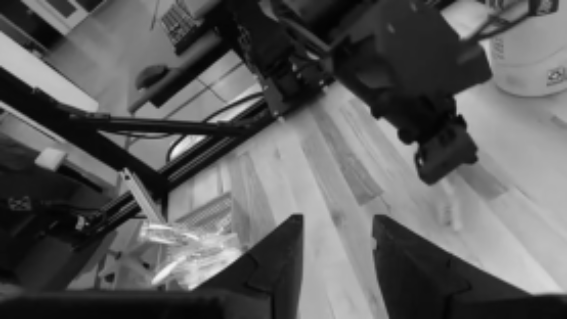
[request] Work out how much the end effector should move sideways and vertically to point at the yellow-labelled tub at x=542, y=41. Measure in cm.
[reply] Right 24.3 cm / up 7.1 cm.
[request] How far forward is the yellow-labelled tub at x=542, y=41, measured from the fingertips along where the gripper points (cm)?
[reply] Roughly 27.4 cm.
